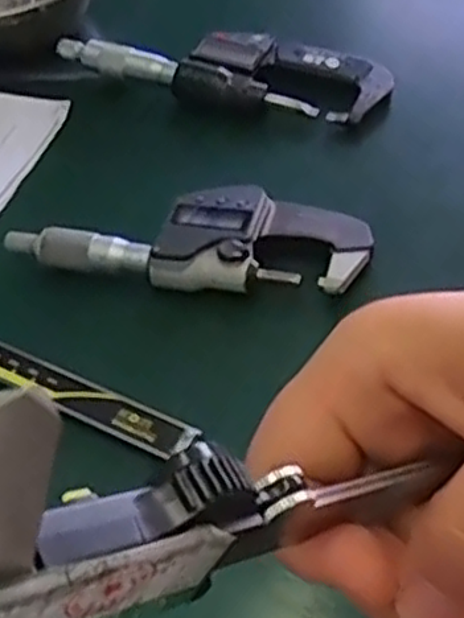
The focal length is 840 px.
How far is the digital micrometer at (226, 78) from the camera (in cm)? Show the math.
Endpoints: (56, 44), (392, 91)
Actual size ≈ 18.7 cm
Size in the image = √((392 - 56)² + (91 - 44)²) = 339 px
Depth = focal length · actual size / size in the image = 840 · 18.7 / 339 = 46.3 cm
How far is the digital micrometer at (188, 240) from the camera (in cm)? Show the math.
Endpoints: (5, 235), (373, 240)
Actual size ≈ 16.6 cm
Size in the image = √((373 - 5)² + (240 - 235)²) = 368 px
Depth = focal length · actual size / size in the image = 840 · 16.6 / 368 = 37.9 cm
